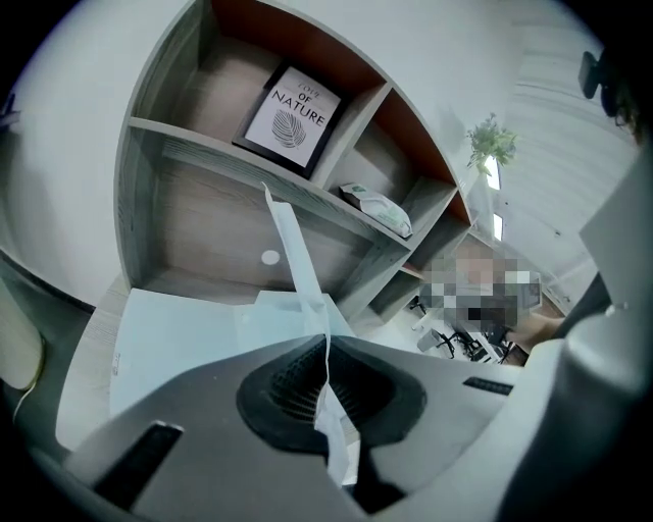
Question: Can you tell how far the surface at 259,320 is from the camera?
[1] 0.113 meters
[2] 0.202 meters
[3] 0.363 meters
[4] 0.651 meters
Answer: [3]

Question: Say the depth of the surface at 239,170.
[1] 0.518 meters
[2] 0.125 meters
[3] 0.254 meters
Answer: [3]

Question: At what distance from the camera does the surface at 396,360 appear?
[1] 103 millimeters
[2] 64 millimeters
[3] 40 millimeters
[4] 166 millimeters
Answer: [2]

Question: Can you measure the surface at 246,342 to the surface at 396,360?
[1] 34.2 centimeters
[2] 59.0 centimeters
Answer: [1]

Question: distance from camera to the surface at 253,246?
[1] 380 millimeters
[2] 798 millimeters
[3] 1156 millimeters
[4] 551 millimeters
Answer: [1]

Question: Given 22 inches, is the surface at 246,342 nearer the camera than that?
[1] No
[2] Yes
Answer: [2]

